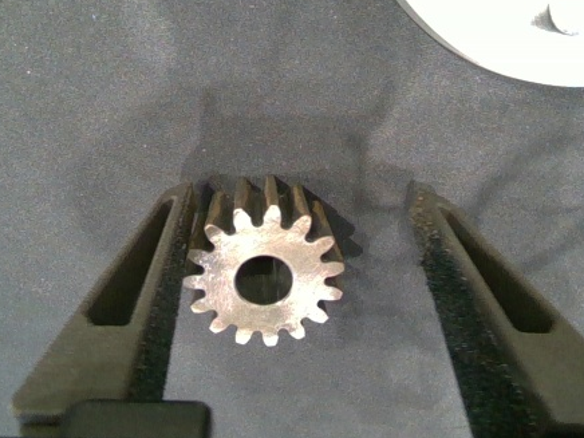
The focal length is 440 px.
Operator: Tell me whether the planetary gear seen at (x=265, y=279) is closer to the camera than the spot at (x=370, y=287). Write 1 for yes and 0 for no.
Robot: 1
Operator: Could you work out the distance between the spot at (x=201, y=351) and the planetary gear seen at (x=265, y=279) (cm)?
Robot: Somewhere around 4.9 cm.
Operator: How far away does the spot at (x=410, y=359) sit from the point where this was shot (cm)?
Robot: Roughly 16.2 cm from the viewpoint.
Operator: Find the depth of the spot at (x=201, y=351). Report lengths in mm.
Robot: Somewhere near 152 mm.
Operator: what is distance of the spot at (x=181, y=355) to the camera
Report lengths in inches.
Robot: Roughly 6.0 in.
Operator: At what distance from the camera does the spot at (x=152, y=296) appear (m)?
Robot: The camera is 0.082 m from the spot at (x=152, y=296).
